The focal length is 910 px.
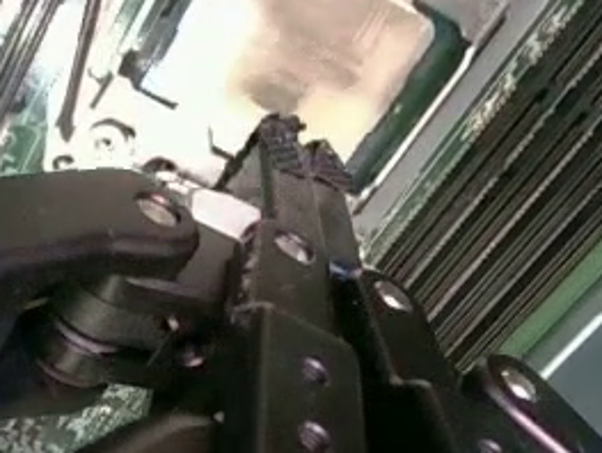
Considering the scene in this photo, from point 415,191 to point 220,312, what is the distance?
95 millimetres

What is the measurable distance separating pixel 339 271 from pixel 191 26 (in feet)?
0.207

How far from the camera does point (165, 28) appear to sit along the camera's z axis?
6.84 inches

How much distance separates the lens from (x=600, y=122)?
19.3cm

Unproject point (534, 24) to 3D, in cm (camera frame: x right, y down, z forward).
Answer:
(4.5, -3.9, 18.1)

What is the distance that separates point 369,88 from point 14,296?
0.103 metres

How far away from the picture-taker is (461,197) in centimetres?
20.0

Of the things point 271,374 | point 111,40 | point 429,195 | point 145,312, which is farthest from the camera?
point 429,195

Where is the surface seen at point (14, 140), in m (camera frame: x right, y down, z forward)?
(-0.061, -0.018, 0.188)

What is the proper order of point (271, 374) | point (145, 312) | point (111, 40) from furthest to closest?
point (111, 40) > point (145, 312) > point (271, 374)

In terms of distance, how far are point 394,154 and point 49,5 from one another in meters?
0.076

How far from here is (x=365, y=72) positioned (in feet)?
0.582

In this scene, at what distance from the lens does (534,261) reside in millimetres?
210

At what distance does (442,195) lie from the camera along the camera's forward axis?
0.652 feet

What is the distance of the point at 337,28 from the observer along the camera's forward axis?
0.173 meters

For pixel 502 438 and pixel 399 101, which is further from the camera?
pixel 399 101

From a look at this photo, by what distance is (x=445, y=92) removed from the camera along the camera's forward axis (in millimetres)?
185

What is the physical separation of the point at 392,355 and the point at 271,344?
2.3cm

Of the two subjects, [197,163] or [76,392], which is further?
[197,163]

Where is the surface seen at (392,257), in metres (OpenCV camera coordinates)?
(0.020, 0.007, 0.206)

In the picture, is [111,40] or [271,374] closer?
[271,374]

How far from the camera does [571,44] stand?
182mm

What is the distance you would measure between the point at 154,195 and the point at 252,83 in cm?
6.6
